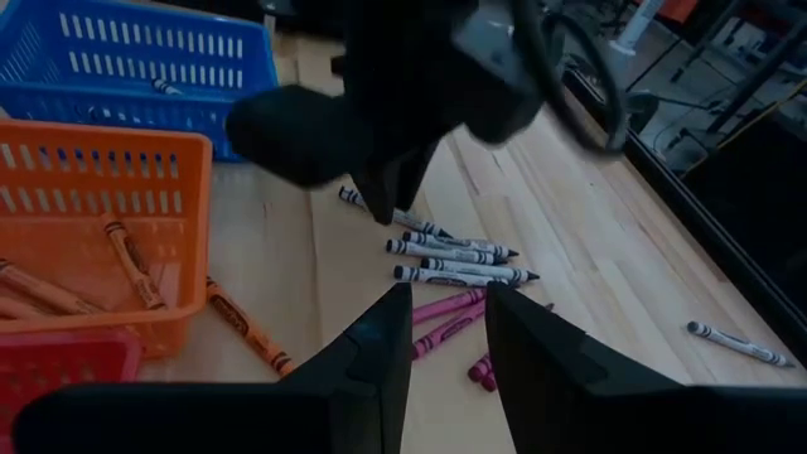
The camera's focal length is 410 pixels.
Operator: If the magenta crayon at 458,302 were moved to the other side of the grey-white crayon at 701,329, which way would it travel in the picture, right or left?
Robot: right
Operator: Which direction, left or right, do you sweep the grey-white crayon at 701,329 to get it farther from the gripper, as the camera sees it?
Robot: right
